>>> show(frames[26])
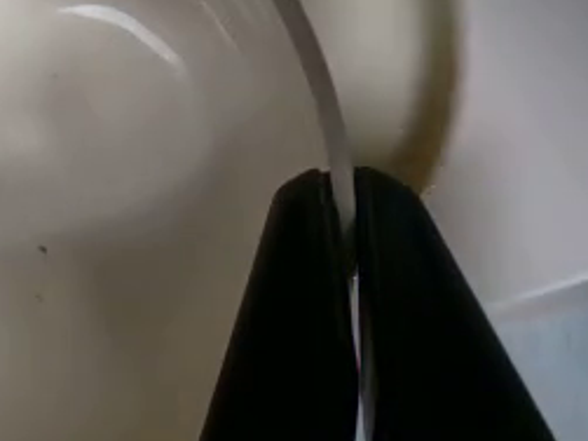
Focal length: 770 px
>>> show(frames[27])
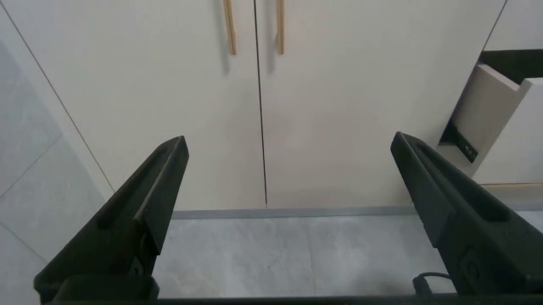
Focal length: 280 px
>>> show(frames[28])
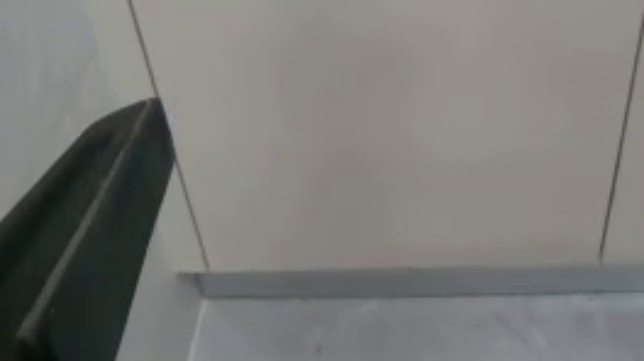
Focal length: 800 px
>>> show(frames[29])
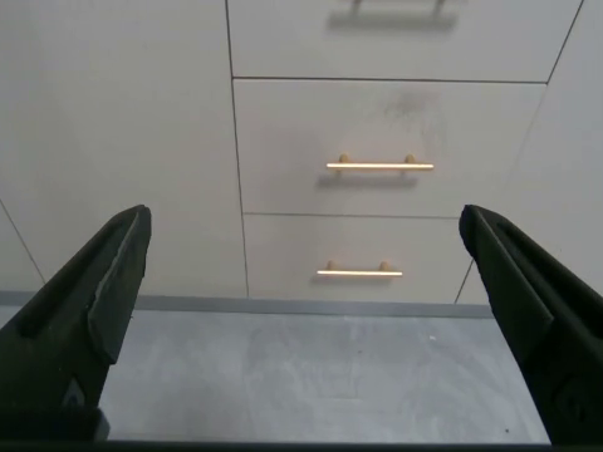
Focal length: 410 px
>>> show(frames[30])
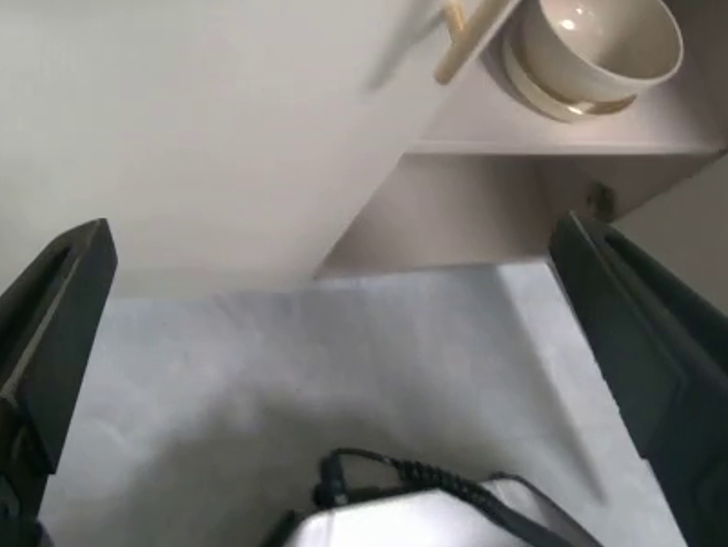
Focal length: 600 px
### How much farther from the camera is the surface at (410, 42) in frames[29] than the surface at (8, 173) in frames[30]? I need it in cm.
18cm

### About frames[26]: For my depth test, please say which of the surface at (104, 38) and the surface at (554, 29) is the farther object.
The surface at (554, 29)

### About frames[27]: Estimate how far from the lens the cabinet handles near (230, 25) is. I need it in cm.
Around 44cm

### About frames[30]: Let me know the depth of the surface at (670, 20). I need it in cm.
Around 59cm

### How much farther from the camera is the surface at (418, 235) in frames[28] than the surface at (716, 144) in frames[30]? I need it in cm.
10cm

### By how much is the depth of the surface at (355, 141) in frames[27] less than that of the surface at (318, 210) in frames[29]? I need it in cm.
9cm

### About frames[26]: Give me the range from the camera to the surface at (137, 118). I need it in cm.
Around 18cm

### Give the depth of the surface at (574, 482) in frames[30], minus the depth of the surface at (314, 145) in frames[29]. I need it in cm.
30cm

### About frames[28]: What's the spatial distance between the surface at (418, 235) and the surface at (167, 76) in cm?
Around 28cm

